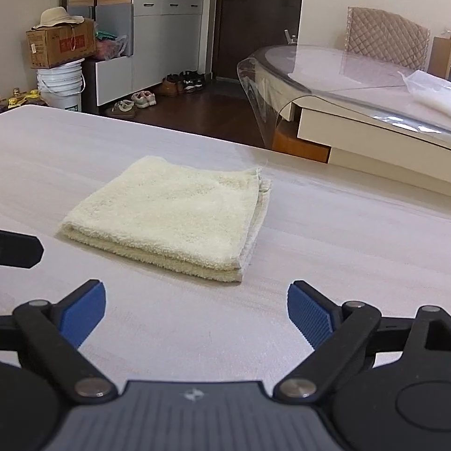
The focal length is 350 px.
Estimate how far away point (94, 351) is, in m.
0.179
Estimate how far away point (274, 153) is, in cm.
43.4
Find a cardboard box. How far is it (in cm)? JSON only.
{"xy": [57, 45], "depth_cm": 174.7}
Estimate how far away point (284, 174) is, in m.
0.386
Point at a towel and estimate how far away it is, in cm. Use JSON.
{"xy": [189, 220], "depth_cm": 27.0}
